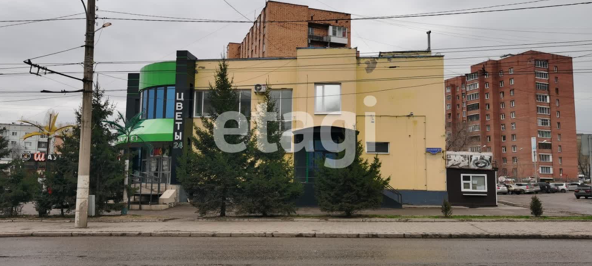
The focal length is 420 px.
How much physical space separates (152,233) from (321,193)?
6.55m

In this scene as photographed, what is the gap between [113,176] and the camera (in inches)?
667

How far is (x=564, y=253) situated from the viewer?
917 cm

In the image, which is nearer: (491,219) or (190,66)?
(491,219)

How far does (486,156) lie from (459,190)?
9.02ft

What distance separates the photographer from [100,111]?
17.4 metres

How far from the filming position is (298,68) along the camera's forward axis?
82.7ft

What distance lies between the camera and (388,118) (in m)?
25.3

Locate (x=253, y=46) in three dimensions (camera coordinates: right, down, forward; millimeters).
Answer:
(-6042, -12443, 59721)

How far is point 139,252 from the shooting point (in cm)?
945

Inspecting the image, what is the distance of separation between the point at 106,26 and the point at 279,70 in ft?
40.4

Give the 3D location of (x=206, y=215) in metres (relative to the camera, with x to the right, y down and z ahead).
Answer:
(-3.82, 3.52, 17.91)

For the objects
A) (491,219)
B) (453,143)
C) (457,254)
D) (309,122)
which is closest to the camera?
(457,254)

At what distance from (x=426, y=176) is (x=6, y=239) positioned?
67.5 ft

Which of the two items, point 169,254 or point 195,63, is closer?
point 169,254

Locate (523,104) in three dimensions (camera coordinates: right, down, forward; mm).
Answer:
(43409, -5536, 79674)

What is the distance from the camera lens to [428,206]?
23.9 m

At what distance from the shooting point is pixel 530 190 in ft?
165

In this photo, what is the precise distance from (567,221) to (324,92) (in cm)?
1405

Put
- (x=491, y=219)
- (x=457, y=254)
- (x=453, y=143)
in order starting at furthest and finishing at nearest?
(x=453, y=143), (x=491, y=219), (x=457, y=254)

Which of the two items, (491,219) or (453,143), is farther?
(453,143)

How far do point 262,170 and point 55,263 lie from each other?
9.07m

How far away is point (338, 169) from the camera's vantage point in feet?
53.1
